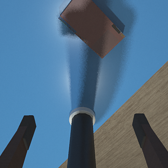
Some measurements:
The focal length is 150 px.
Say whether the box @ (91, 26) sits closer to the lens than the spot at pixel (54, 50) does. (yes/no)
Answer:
Yes.
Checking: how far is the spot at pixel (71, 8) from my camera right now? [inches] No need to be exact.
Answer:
Around 13 inches.
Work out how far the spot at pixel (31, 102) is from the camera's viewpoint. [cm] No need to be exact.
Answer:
Around 50 centimeters.
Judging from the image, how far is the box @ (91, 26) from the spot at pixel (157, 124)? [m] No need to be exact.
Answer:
Around 1.73 meters.
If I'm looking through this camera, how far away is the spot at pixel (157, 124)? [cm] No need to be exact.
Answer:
Around 175 centimeters.
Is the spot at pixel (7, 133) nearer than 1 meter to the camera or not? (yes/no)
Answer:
Yes.
